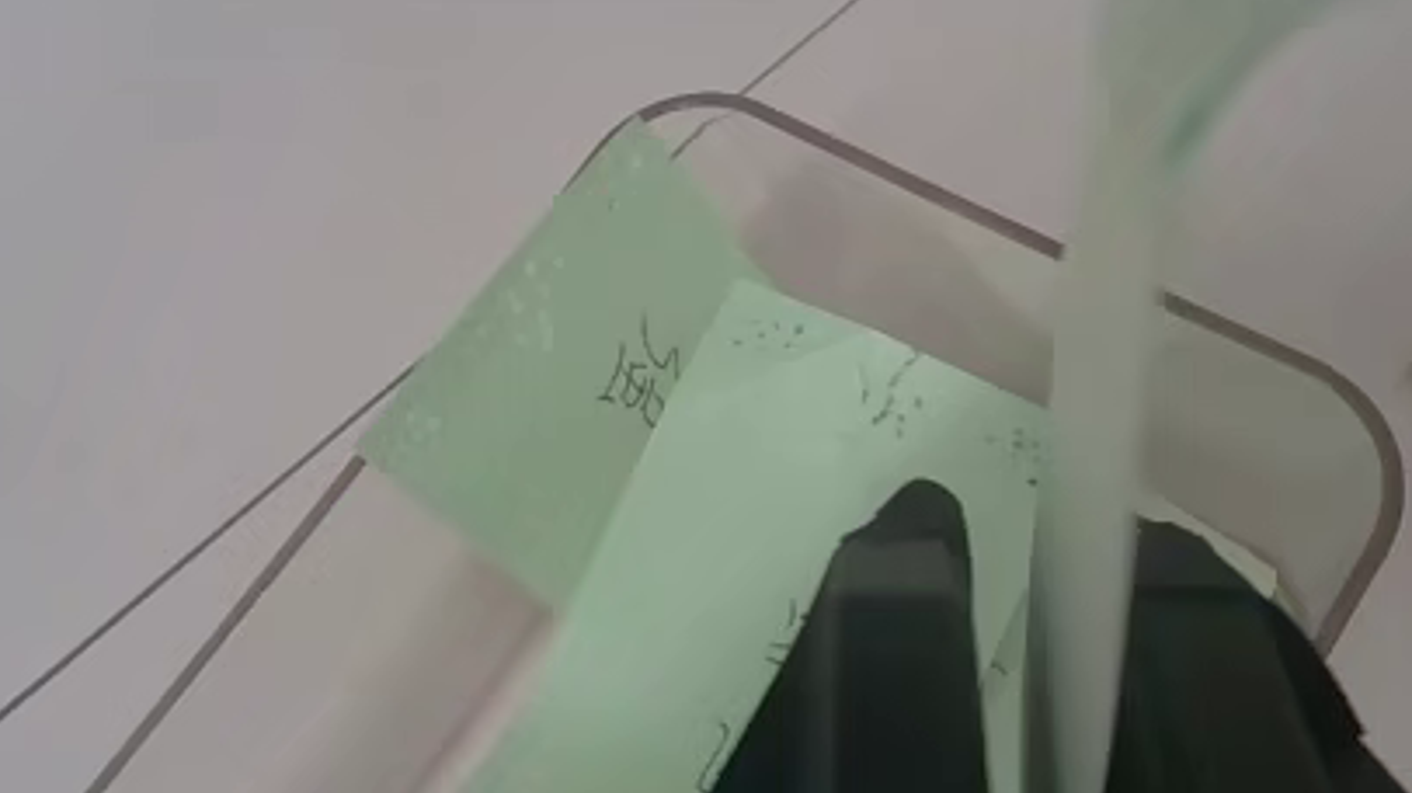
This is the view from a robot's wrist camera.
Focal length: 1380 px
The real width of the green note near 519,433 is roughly 1.0in.
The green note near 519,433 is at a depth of 6.6in.
